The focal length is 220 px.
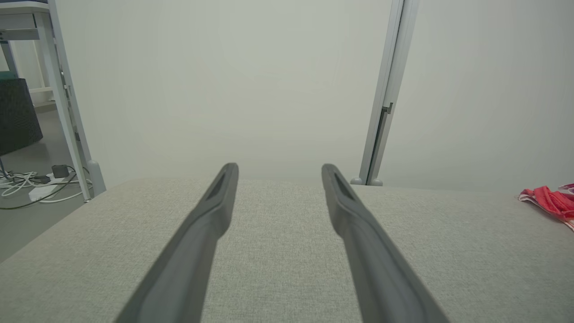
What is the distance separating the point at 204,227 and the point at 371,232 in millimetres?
53

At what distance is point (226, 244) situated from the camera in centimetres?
29.0

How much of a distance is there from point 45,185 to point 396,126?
64.99 inches

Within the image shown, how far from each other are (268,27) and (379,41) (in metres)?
0.312

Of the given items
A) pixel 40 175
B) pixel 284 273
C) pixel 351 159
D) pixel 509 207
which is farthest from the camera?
pixel 40 175

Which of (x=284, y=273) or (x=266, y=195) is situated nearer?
(x=284, y=273)

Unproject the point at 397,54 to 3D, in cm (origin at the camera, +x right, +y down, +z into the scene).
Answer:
(31.9, -28.6, 62.8)

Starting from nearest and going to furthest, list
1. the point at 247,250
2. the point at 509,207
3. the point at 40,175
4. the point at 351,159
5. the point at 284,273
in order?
the point at 284,273 → the point at 247,250 → the point at 509,207 → the point at 351,159 → the point at 40,175

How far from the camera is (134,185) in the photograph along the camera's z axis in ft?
1.501

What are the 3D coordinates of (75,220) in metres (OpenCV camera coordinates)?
(-0.332, 0.105, 0.337)

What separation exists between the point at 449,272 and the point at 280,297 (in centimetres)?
20.3

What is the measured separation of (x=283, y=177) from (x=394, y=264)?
74.3cm

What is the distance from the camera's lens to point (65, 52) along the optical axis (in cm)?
67.2

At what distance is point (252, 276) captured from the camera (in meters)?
0.248

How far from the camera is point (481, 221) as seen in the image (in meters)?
0.356

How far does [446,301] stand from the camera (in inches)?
8.80

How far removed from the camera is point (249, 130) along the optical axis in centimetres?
73.8

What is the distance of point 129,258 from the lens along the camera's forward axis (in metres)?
0.266

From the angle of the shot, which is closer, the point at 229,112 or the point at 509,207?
the point at 509,207

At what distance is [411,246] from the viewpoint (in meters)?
0.294

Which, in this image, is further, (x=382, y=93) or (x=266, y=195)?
(x=382, y=93)

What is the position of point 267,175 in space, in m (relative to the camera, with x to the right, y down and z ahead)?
(-0.068, 0.074, 0.795)

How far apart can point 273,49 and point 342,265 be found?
1.926 ft
